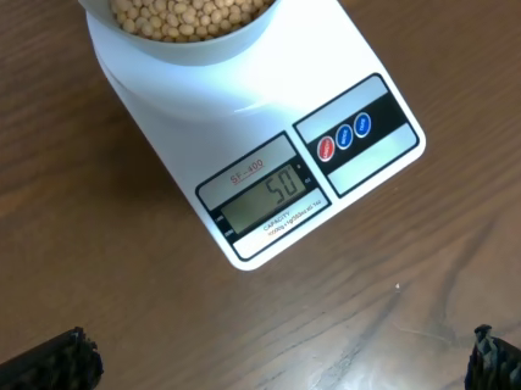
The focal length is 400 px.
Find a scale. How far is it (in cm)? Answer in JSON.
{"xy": [281, 128], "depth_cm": 24.8}
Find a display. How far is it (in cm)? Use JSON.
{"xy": [281, 187], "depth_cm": 24.9}
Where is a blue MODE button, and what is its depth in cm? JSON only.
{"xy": [362, 123], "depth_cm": 25.5}
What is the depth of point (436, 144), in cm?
27.8
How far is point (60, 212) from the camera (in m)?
0.255
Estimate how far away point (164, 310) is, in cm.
25.4
